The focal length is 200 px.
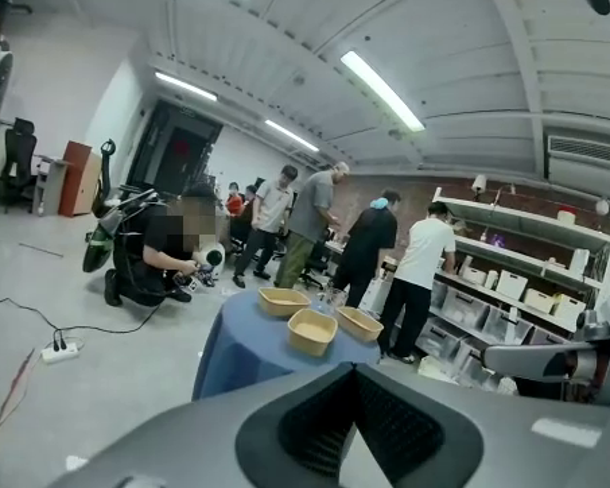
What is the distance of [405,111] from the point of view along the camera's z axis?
182.4 cm

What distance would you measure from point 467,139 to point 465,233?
4.599ft

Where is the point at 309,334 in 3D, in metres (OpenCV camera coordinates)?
(0.005, 0.250, 0.534)

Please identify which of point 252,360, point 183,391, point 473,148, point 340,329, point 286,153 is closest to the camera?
point 252,360

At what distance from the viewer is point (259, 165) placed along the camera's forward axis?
533.8 cm

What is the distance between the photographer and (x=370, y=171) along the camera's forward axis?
164.81 inches

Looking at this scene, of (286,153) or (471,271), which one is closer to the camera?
(471,271)

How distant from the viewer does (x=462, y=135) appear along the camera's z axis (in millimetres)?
2089

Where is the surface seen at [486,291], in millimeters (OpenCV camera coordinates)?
(1684, 421, 1397)

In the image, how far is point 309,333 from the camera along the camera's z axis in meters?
0.542

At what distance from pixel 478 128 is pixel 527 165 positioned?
894mm

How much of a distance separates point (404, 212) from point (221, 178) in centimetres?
428.4

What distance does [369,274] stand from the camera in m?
1.696

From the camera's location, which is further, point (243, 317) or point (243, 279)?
point (243, 279)

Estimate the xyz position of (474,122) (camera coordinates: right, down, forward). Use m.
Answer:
(1.924, -1.568, 1.759)

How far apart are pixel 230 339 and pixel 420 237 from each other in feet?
5.787

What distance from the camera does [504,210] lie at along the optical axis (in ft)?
4.572

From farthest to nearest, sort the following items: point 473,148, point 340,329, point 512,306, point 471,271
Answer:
1. point 473,148
2. point 471,271
3. point 512,306
4. point 340,329

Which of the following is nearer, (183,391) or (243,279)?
(183,391)

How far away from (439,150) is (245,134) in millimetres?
4508

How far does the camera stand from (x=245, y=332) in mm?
466

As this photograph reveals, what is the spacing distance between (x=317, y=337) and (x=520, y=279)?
1904 mm

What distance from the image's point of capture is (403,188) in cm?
338.8
